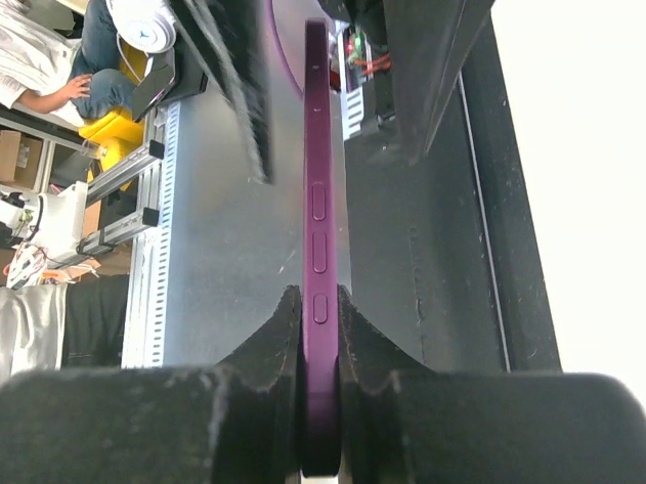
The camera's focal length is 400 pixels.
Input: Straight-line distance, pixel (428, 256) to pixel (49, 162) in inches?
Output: 101.0 in
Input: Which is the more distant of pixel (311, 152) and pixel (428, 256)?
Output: pixel (428, 256)
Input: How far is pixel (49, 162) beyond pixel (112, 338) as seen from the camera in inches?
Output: 53.7 in
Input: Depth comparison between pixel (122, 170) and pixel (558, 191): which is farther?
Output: pixel (122, 170)
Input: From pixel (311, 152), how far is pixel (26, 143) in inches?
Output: 106.8 in
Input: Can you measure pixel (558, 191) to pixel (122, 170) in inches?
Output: 27.8 in
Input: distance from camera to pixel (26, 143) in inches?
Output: 86.7 in
